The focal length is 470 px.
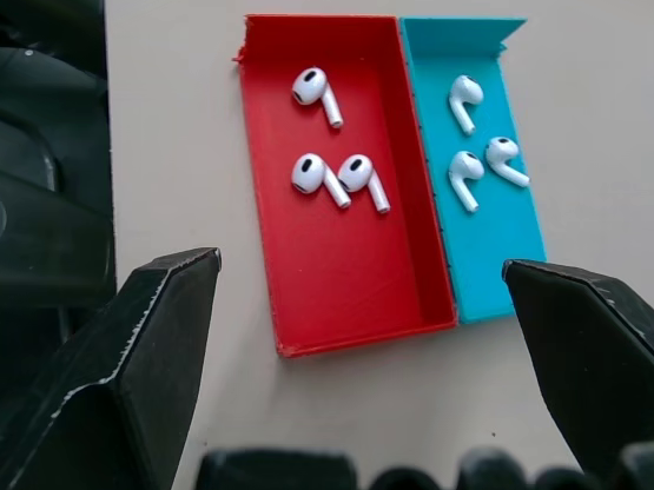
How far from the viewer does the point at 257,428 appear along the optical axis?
0.641 ft

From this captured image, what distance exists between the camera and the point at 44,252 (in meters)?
0.318

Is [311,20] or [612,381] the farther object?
[311,20]

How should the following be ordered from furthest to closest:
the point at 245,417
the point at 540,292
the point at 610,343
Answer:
the point at 245,417
the point at 540,292
the point at 610,343

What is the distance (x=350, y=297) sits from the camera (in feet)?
0.699

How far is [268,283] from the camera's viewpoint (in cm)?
21.0

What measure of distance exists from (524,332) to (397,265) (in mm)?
125

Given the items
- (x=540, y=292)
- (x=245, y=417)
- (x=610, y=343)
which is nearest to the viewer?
(x=610, y=343)

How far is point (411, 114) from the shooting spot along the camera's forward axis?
210mm

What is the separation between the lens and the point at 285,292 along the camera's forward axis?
0.683 feet

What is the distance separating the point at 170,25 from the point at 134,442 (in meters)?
0.217

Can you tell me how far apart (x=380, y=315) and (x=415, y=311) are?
0.056ft

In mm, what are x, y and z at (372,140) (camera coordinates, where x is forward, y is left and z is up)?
(231, -23, 52)

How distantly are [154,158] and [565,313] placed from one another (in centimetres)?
18.5

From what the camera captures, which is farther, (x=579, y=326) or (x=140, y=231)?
(x=140, y=231)

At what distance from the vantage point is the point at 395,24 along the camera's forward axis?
21.5cm

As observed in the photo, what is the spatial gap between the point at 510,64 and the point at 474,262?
0.120 meters

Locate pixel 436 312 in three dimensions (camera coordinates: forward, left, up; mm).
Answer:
(203, -48, -29)

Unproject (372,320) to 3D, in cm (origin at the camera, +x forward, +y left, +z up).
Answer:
(21.2, -2.1, -3.4)

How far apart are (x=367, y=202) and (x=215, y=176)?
0.072m

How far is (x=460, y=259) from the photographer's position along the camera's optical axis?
0.230 meters

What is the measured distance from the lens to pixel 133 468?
0.211 feet

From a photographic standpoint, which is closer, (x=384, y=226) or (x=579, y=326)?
(x=579, y=326)
